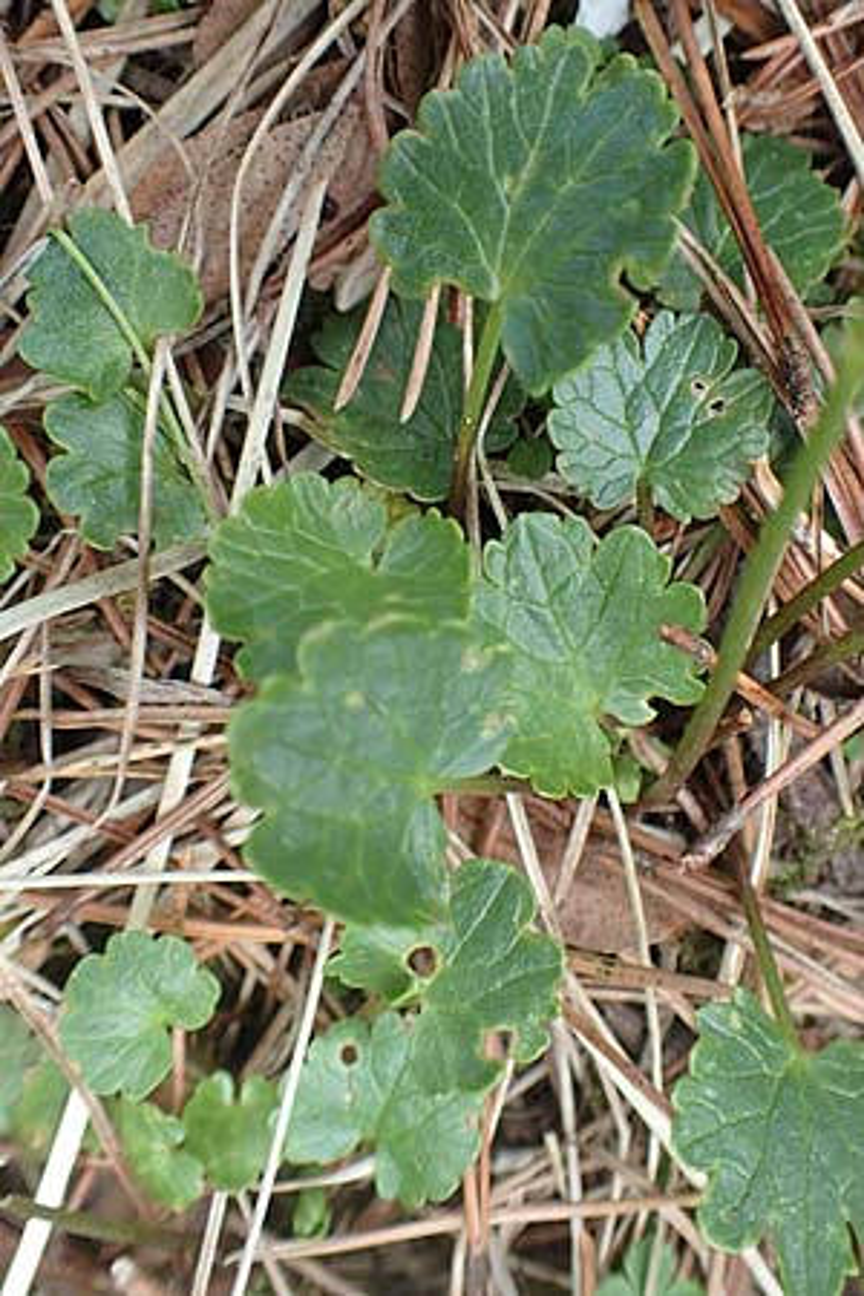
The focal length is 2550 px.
Where along the depth axis is the green leaf at (x=540, y=197), counting from the camera?
(A) 0.43 m (B) 0.29 m
Answer: B
If I'm looking through this camera, how far away is the brown dried leaf at (x=263, y=188)?
(A) 0.32 m (B) 0.16 m
Answer: A
Please report the distance between the lens and the spot at pixel (x=741, y=133).
(A) 0.33 m (B) 0.64 m
Answer: A
What's the depth of the spot at pixel (x=629, y=603) in this frame?
(A) 0.08 m (B) 0.15 m (C) 0.60 m (D) 0.30 m
Answer: D
If I'm looking through this camera, how far away is the spot at pixel (x=208, y=200)?
(A) 0.32 m (B) 0.05 m (C) 0.09 m (D) 0.17 m
Answer: A
What's the depth of the spot at pixel (x=545, y=491) in this frame?
(A) 0.32 m (B) 0.16 m (C) 0.04 m (D) 0.08 m
Answer: A
